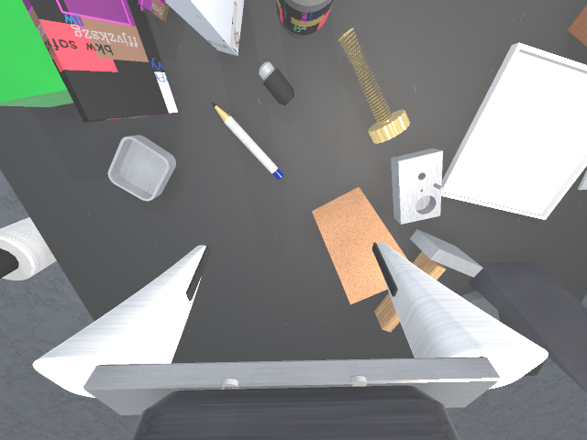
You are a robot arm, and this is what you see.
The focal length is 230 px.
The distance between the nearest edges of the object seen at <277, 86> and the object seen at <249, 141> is 0.06 m.
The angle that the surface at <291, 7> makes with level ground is 90°.
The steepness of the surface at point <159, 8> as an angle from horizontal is 90°.
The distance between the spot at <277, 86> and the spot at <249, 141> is 0.08 m.
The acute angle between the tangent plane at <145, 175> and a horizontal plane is 0°.
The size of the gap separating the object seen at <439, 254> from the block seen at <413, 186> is 0.03 m.
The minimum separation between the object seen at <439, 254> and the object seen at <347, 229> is 0.07 m.
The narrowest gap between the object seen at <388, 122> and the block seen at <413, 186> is 0.04 m.
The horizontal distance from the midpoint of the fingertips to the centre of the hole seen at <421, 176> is 0.19 m.
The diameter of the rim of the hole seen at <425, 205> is 0.03 m.
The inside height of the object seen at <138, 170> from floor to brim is 0.02 m.
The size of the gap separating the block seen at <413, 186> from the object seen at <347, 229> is 0.03 m.
